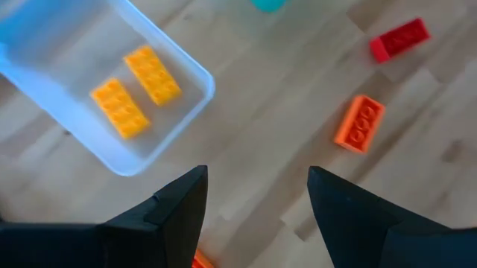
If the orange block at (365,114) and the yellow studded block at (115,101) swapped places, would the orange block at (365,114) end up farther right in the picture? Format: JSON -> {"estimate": "no"}
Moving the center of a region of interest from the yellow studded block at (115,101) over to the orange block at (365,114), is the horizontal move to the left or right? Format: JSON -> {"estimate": "right"}
